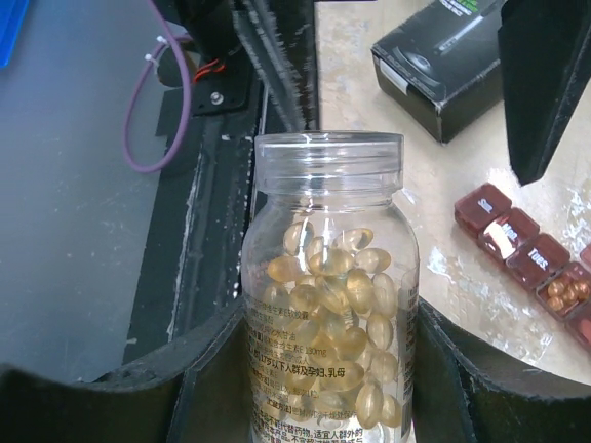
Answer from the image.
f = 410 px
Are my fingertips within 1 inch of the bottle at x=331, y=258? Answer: No.
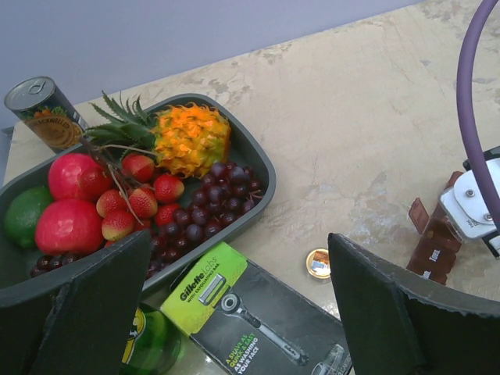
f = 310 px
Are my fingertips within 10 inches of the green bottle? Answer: Yes.
